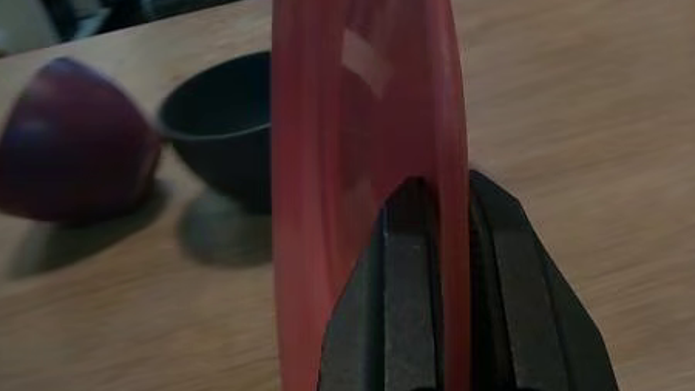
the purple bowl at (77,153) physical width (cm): 7.6
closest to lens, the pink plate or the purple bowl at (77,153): pink plate
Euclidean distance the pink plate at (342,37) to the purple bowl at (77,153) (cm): 19.7
